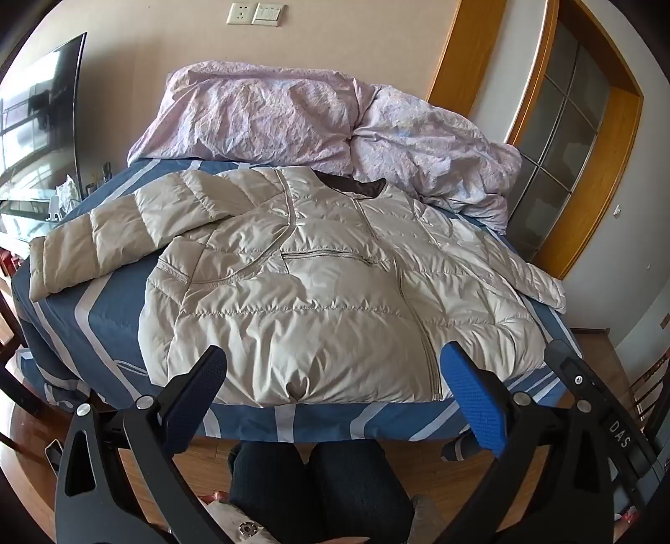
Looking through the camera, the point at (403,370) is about 8.8 inches away.
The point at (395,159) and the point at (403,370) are 22.6 inches apart.
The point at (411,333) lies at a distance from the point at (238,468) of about 14.3 inches.
